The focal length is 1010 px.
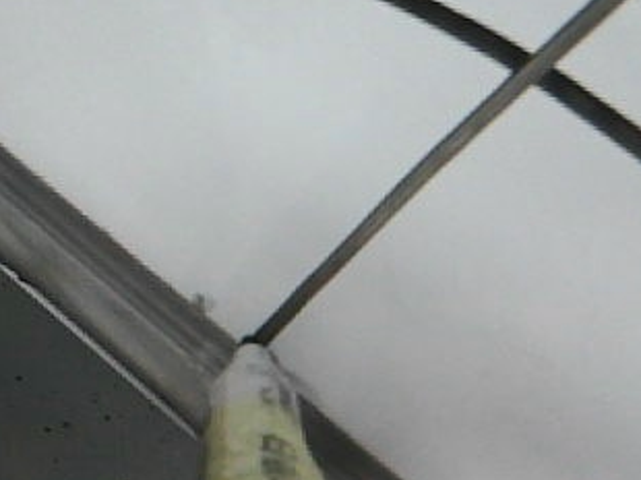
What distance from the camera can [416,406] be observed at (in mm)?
179

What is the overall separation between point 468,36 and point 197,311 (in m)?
0.073

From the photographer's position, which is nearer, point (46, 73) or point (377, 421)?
point (377, 421)

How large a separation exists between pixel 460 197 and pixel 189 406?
68mm

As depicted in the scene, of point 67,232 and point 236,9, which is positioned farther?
point 67,232

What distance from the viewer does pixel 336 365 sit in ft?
0.608

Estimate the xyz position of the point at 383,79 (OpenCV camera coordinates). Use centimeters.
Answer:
(1.0, -2.7, 17.2)

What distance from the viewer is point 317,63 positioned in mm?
177

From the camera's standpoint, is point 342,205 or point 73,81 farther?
point 73,81

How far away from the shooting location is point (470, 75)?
6.52 inches

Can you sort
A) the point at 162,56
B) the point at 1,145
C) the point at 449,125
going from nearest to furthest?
the point at 449,125 → the point at 162,56 → the point at 1,145

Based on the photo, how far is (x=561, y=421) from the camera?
168 millimetres

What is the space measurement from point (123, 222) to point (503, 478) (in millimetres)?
88

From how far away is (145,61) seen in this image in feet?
0.633

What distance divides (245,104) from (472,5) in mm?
45

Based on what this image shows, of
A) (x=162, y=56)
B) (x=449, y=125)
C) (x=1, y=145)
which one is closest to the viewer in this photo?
(x=449, y=125)

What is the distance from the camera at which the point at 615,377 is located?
163 mm

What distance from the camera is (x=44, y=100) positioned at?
20.5 centimetres

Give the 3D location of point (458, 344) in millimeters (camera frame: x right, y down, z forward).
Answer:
(24, 18, 174)

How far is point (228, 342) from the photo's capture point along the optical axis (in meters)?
0.194

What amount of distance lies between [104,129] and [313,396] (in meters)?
0.067

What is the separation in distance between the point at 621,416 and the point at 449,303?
0.033 meters

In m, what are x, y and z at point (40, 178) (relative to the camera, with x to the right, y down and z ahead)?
(-0.058, -0.013, 0.210)
